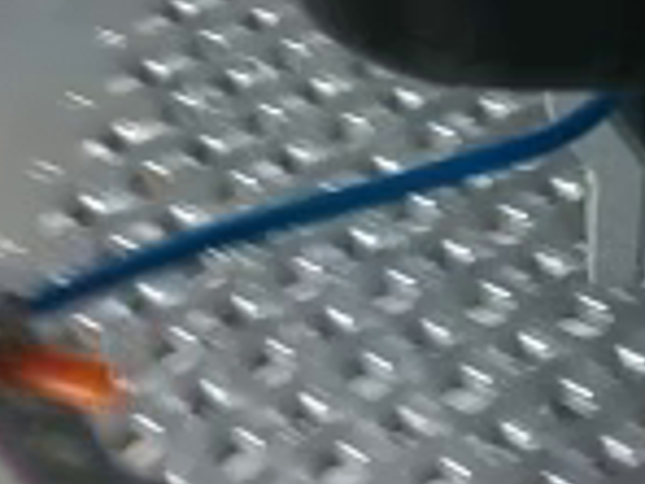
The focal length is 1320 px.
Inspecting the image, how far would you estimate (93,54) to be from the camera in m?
0.325

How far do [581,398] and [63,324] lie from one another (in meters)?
0.106

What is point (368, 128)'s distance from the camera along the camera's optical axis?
11.87 inches

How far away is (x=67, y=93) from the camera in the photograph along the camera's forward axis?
319 millimetres

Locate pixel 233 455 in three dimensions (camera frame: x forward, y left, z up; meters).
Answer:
(0.261, 0.016, -0.040)

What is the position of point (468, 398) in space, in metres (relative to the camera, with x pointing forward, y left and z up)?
(0.261, -0.029, -0.031)

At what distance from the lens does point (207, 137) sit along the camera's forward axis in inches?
12.03

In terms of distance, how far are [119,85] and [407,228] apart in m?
0.081

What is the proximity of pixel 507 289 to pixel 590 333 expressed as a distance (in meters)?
0.019

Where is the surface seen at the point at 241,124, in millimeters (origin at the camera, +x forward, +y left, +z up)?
(306, 18, 27)

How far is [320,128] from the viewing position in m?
0.302

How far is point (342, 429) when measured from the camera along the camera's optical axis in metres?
0.260

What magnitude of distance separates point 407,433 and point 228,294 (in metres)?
0.049

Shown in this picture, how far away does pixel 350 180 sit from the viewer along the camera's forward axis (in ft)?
0.955

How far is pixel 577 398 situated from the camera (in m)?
0.257

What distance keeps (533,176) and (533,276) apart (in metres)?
0.026

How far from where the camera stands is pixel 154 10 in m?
0.330
